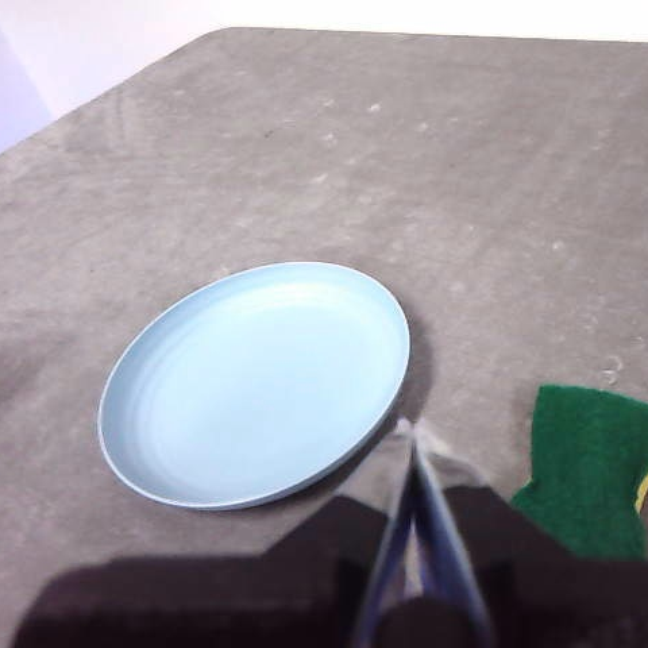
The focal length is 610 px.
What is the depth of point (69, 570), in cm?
33.9
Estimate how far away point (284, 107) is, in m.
0.733
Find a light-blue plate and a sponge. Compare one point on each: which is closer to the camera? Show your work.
Light-blue plate: pixel (261, 381), depth: about 41.0 cm
Sponge: pixel (597, 439), depth: about 30.2 cm
Compare the depths: 30.2 < 41.0
Closer to the camera: sponge
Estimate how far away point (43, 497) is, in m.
0.378
